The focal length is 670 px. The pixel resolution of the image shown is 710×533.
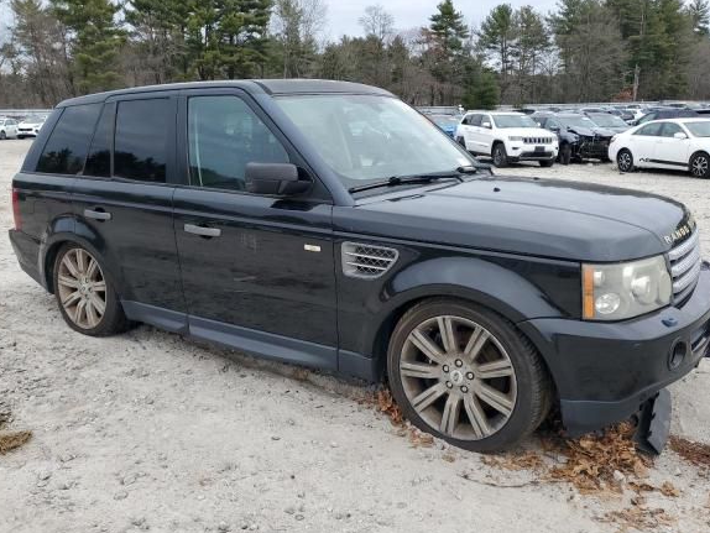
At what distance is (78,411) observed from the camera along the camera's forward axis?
3941mm

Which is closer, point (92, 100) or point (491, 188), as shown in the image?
point (491, 188)

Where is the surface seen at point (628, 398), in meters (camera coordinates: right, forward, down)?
(1.21, 2.93, 0.58)

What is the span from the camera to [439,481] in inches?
122

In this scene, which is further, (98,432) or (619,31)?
(619,31)

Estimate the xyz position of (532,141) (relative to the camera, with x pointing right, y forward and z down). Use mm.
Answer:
(4993, 18772, -3512)

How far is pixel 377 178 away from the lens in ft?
12.5

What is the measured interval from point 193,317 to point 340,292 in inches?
49.9

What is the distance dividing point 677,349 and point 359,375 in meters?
1.58

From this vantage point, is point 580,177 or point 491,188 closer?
point 491,188

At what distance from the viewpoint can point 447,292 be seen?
3.15 m

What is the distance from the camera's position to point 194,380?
4.33 metres

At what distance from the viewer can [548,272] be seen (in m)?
2.93

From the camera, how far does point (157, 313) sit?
456 centimetres

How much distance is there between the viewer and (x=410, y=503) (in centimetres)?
295

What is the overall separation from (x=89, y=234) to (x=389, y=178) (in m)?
2.32

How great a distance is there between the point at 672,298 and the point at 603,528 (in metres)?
1.11

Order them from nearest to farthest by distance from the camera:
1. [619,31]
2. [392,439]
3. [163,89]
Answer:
[392,439], [163,89], [619,31]

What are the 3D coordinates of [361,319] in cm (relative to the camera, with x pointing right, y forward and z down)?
(4, 351, 28)

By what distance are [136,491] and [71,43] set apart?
63.9m

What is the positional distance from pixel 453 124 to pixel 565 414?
26355 millimetres

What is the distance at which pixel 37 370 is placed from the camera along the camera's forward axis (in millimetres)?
4558

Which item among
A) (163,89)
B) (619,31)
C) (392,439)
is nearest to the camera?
(392,439)
